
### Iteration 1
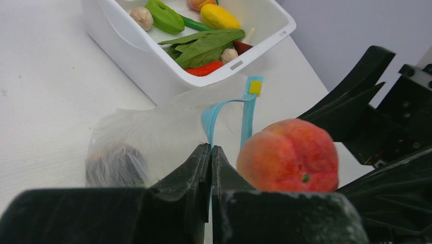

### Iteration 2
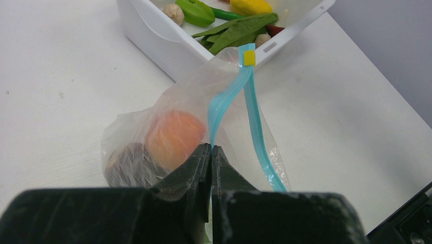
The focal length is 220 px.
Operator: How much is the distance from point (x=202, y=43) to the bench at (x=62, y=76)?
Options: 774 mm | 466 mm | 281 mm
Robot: 281 mm
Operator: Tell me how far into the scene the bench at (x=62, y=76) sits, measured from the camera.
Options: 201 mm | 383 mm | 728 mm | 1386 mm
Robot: 383 mm
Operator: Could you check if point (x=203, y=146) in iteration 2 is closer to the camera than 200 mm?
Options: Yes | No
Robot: Yes
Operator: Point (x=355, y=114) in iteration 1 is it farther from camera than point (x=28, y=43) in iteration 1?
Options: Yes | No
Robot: No
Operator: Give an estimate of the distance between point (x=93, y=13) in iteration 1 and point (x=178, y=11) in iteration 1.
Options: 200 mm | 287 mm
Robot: 287 mm
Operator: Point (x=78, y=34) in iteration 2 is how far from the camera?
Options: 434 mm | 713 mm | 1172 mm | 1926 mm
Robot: 434 mm
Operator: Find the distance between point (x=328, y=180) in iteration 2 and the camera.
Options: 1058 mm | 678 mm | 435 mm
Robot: 435 mm
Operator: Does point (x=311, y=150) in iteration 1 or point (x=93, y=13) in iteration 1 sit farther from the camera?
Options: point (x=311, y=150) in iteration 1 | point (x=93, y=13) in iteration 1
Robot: point (x=93, y=13) in iteration 1
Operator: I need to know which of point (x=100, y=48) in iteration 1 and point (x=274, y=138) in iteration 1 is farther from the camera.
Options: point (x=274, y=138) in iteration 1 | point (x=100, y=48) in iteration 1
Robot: point (x=100, y=48) in iteration 1
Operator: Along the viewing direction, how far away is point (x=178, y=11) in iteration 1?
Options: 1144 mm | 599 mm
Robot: 599 mm
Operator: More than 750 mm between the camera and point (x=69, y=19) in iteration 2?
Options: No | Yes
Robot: No
